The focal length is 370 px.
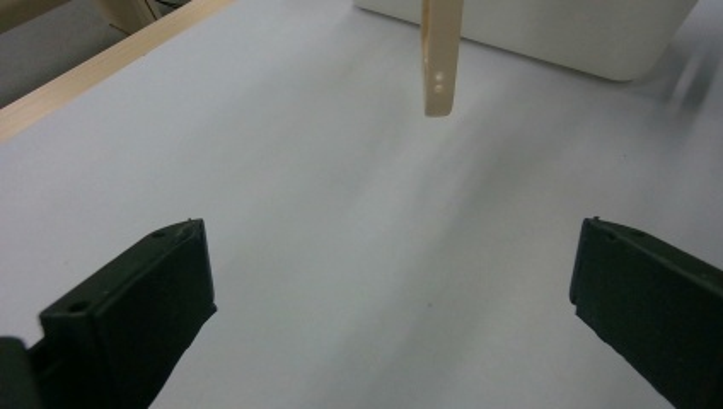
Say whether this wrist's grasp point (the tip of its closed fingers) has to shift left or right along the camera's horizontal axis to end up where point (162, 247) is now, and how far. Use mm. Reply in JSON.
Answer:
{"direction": "left", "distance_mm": 50}

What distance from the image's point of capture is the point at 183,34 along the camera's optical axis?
0.382 m

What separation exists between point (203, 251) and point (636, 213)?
0.760 ft

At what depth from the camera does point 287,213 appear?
0.771 feet

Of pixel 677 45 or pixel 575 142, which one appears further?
pixel 677 45

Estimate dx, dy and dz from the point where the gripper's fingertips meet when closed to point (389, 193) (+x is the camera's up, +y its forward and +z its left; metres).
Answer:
(0.015, 0.123, -0.008)

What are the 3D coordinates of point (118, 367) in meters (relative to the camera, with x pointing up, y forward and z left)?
(-0.027, 0.060, 0.040)

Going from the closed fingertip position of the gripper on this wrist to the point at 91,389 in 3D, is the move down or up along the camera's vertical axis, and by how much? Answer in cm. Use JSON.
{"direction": "down", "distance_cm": 2.2}

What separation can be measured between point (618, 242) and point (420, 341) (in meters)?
0.122

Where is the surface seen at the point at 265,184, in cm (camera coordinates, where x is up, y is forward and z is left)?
(1.4, 25.1, 6.5)

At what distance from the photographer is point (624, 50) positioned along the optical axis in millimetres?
248

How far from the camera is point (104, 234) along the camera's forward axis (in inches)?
9.41

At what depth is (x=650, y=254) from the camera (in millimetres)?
72

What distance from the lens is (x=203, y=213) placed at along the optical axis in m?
0.241

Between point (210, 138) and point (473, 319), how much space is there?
226mm

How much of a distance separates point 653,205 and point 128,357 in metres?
0.259

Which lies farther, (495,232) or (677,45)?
(677,45)

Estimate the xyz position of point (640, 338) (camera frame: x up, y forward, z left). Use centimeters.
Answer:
(-2.7, 7.5, -5.7)

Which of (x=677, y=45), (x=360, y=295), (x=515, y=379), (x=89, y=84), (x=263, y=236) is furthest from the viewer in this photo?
(x=89, y=84)

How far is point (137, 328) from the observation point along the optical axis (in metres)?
0.064

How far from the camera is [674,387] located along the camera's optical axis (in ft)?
0.226

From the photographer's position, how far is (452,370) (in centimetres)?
17.2

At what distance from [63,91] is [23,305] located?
0.847 ft

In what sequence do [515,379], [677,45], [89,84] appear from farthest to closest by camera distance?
[89,84], [677,45], [515,379]

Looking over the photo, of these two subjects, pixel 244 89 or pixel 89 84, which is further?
pixel 89 84

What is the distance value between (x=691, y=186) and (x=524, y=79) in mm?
132

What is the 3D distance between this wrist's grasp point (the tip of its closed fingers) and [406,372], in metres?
0.094
